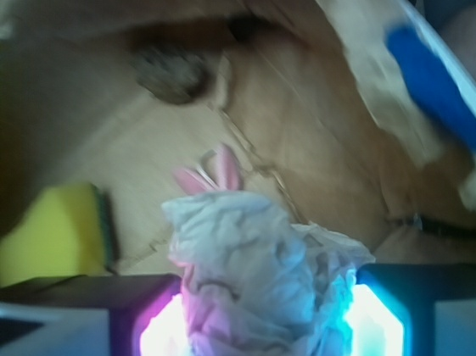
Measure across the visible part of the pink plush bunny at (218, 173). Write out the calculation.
True size ≈ 3.5 cm
Edge pixels: (185, 192), (238, 162)
Apparent size = √((238 − 185)² + (192 − 162)²) = 61 px
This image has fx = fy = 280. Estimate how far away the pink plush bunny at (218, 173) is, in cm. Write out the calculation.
Distance = focal length × true size / apparent size = 280 × 3.5 / 61 = 16.1 cm
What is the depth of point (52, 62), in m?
0.133
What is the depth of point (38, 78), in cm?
13.4
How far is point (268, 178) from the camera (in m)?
0.171
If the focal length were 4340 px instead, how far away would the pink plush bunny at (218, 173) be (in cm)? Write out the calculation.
Distance = focal length × true size / apparent size = 4340 × 3.5 / 61 = 249.0 cm
